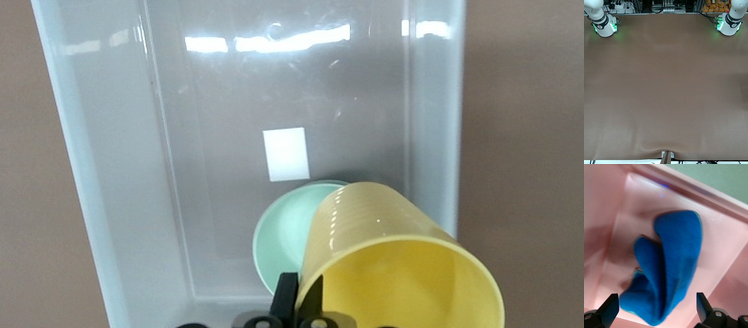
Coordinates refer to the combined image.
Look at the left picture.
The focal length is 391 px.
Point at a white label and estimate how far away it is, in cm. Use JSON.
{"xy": [286, 154], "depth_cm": 34.2}
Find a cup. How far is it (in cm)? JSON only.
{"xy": [402, 279], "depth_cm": 20.7}
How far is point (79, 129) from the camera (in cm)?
25.5
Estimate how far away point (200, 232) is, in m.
0.369
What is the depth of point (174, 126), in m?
0.342
